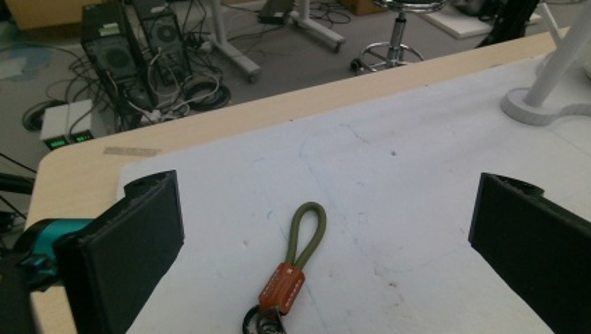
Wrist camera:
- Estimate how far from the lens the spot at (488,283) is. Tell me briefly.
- 232 mm or so.
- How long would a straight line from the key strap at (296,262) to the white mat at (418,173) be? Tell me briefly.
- Close to 159 mm.
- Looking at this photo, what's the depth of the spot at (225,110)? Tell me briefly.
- Approximately 409 mm.
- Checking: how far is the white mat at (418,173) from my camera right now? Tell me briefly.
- Its depth is about 307 mm.
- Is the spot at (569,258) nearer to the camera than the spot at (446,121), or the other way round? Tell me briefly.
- The spot at (569,258) is closest.
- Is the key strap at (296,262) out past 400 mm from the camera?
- No
